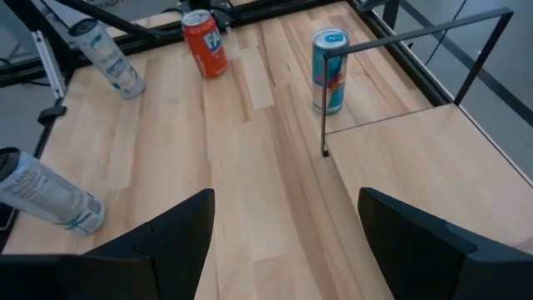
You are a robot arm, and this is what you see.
To center the gripper's aim on the blue can located at <330, 37>, which vertical direction in the camera picture?
Direction: up.
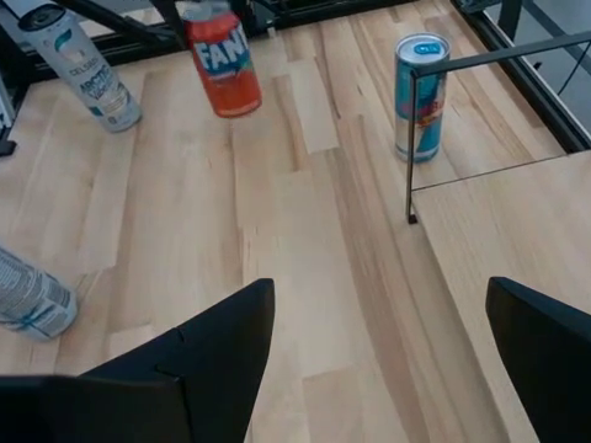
To center the gripper's aim on the white canned beverage located at <10, 294>, which vertical direction in the camera picture?
Direction: down.
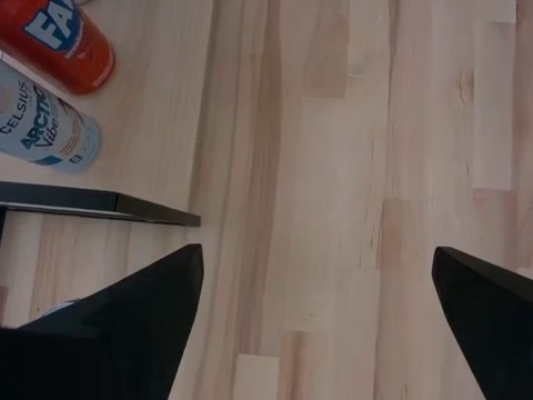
To center the gripper's aim on the orange aluminium can located at <42, 31>, which vertical direction in the camera picture?
Direction: up.
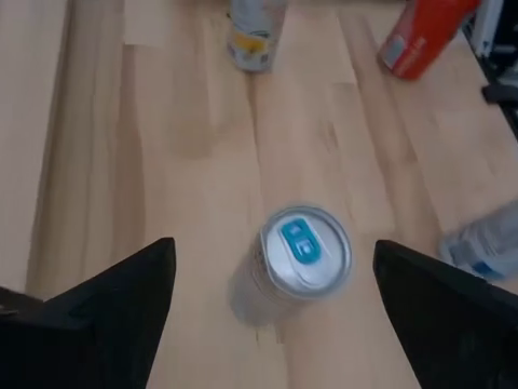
To center the gripper's aim on the blue-topped can located at <291, 271>, which vertical direction in the camera picture?
Direction: down.
